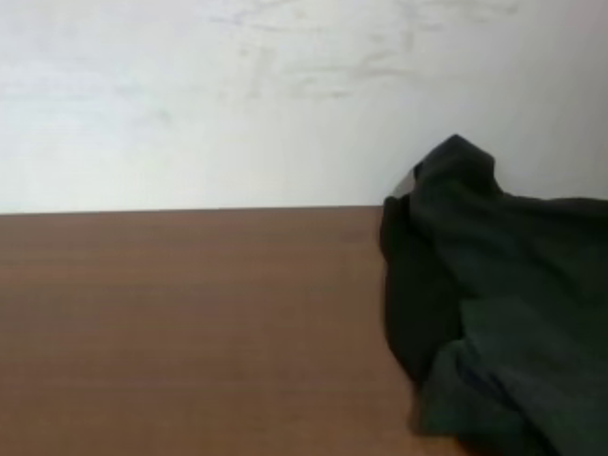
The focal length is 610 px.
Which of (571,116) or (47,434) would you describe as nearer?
(47,434)

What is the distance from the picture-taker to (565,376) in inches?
14.33

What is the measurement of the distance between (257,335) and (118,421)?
119 mm

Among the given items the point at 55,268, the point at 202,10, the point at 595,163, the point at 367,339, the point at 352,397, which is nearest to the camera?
the point at 352,397

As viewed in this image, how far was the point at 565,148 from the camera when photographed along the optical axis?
24.61 inches

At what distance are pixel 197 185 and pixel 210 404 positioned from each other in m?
0.308

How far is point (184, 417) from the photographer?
1.133 ft

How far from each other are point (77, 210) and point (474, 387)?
44.4 centimetres

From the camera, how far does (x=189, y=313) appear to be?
17.69 inches

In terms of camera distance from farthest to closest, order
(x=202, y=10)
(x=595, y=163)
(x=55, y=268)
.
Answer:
1. (x=595, y=163)
2. (x=202, y=10)
3. (x=55, y=268)

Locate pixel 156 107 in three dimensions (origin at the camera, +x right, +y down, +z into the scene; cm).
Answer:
(-14.4, -11.6, 58.1)

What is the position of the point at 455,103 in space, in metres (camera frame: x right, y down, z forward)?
(0.137, -0.114, 0.597)

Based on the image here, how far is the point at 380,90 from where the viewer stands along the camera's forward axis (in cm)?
58.7

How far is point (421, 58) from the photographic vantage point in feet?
1.889

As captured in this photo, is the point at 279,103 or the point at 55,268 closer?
the point at 55,268

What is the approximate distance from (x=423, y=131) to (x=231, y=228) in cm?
20.6

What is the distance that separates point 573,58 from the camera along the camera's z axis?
585 mm

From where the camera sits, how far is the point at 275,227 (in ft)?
1.929

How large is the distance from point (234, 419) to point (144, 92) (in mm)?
349

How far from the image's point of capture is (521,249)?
509 millimetres

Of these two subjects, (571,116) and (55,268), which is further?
(571,116)

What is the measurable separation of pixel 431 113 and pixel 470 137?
4.7cm

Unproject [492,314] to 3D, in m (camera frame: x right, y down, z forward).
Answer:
(0.125, 0.059, 0.428)
